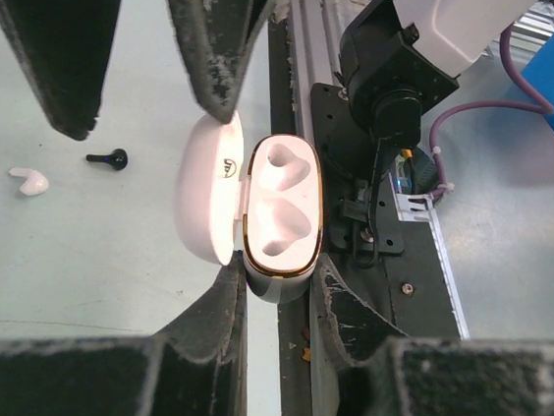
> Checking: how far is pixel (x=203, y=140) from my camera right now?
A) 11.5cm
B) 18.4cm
A
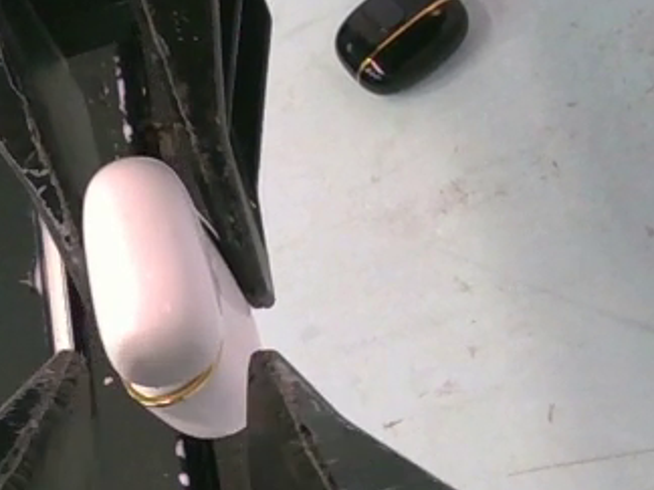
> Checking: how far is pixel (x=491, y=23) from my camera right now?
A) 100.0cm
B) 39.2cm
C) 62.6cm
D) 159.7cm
B
